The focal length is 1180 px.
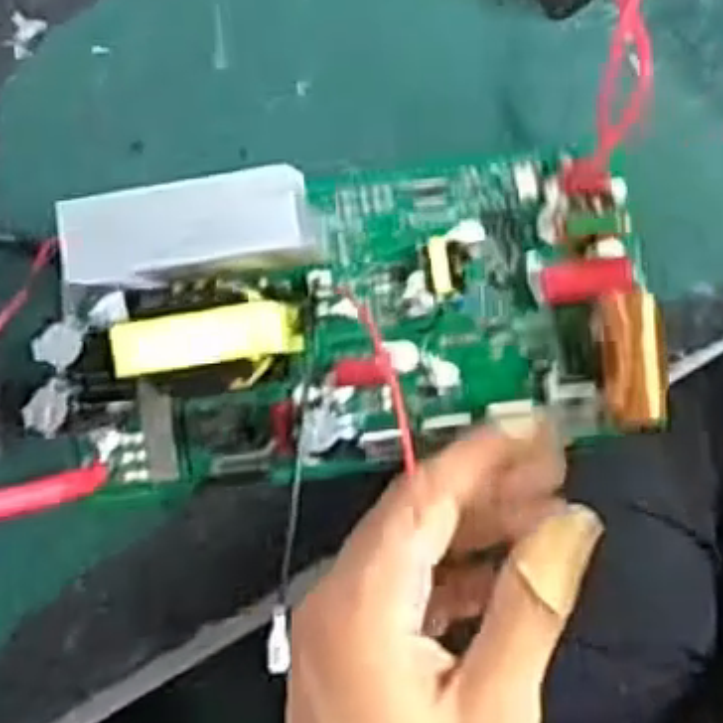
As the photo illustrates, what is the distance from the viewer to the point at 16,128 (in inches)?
15.87

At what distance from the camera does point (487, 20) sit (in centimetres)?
38.2

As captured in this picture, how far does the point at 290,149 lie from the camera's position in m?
0.39

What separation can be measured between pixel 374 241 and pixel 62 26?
13.2 cm

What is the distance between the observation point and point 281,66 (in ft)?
1.29

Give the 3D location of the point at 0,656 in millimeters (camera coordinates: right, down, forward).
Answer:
(-118, 97, 406)

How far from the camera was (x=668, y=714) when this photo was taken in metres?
0.48

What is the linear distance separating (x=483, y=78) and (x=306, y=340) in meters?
0.10

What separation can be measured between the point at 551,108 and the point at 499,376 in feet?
0.29

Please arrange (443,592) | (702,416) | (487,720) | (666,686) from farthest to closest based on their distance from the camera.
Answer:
1. (702,416)
2. (666,686)
3. (443,592)
4. (487,720)

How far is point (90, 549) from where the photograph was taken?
393mm

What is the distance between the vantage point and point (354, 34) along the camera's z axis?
39.0cm

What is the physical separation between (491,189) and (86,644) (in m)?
0.20

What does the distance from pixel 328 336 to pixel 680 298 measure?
114 mm

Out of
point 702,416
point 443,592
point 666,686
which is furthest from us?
point 702,416

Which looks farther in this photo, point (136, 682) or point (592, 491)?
point (592, 491)

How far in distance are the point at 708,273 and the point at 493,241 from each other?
0.07 metres

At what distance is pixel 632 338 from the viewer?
338mm

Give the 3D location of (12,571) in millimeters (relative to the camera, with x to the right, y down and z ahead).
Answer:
(-113, 68, 400)

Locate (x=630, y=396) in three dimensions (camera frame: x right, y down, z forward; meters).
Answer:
(0.079, 0.010, 0.341)

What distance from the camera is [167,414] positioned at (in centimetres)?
39.3

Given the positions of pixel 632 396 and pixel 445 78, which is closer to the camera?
pixel 632 396
